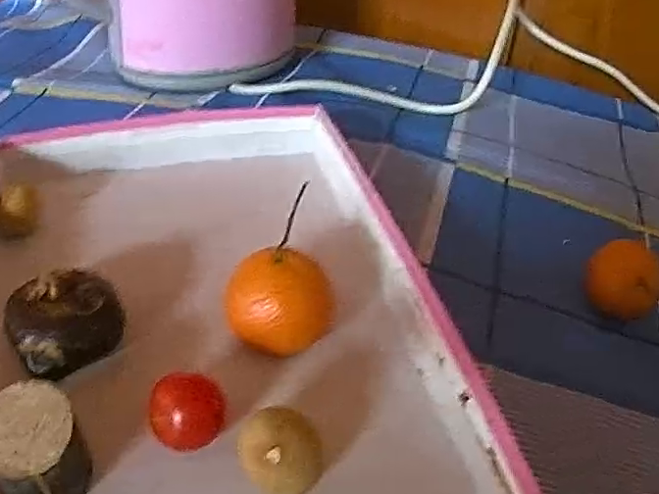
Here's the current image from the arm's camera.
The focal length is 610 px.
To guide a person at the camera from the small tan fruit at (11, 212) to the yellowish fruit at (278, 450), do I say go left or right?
right
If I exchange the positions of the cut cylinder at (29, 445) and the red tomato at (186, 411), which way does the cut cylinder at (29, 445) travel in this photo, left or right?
right
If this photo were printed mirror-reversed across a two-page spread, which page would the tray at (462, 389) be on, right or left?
left
